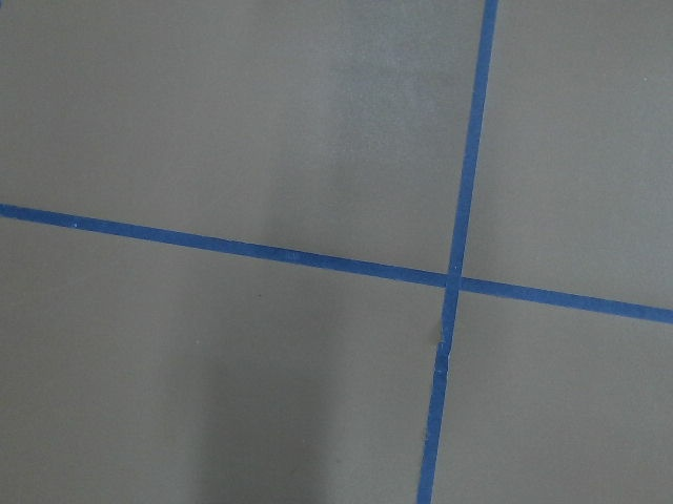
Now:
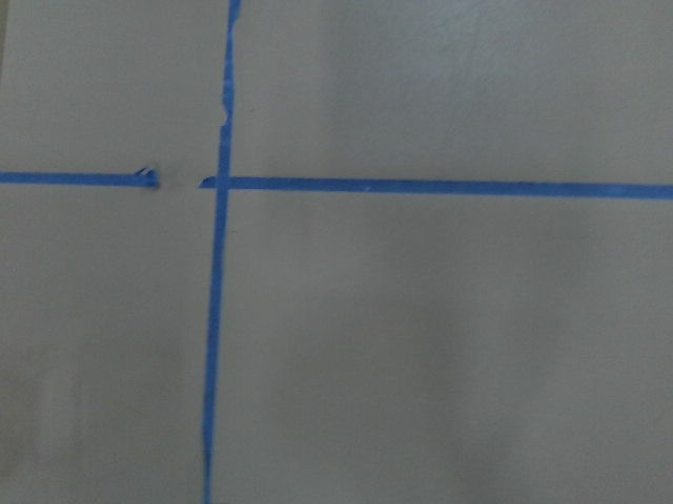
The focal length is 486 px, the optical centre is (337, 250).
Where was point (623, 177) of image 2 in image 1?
[299, 245]
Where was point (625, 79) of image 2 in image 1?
[313, 159]
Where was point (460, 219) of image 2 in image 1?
[154, 265]
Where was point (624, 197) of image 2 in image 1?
[297, 263]
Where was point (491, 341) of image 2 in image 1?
[163, 383]
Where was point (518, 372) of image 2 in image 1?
[183, 415]
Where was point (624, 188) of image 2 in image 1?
[298, 255]
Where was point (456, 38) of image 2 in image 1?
[179, 99]
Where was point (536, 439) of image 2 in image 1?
[189, 481]
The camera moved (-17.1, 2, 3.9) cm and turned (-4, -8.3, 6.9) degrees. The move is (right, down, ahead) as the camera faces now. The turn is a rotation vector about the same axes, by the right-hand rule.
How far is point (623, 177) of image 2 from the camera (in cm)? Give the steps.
Same point in image 1: (299, 245)
Lens distortion: small
Without the rotation = (299, 245) rotated by (4, 8.3, -6.9) degrees = (367, 211)
Shift in x = 367 - 623 = -256 px
Pixels from centre = 367 - 337 = 30 px
Depth = (focal length * move right - pixels from centre * move ahead) / shift = (486 * (-17.1) - 30 * 3.9) / (-256) = (-8310.6 - 117) / (-256) = -8427.6 / (-256) = 32.9 cm
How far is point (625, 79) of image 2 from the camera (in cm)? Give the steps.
Same point in image 1: (313, 159)
Lens distortion: small
Without the rotation = (313, 159) rotated by (4, 8.3, -6.9) degrees = (371, 123)
Shift in x = 371 - 625 = -254 px
Pixels from centre = 371 - 337 = 34 px
Depth = (focal length * move right - pixels from centre * move ahead) / shift = (486 * (-17.1) - 34 * 3.9) / (-254) = (-8310.6 - 132.6) / (-254) = -8443.2 / (-254) = 33.2 cm
